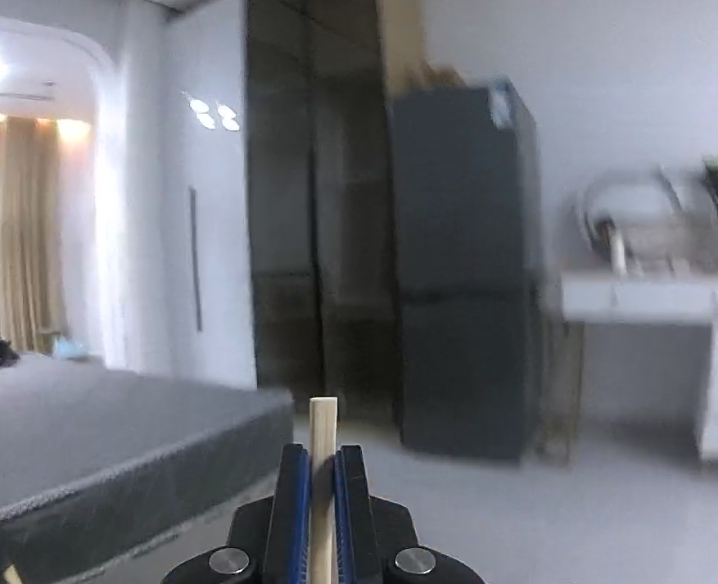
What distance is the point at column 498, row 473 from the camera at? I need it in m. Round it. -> 1.7m
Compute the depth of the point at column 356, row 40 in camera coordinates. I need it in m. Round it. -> 2.0m
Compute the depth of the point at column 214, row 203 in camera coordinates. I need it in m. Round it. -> 2.5m
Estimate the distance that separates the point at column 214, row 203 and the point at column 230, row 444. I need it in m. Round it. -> 1.7m
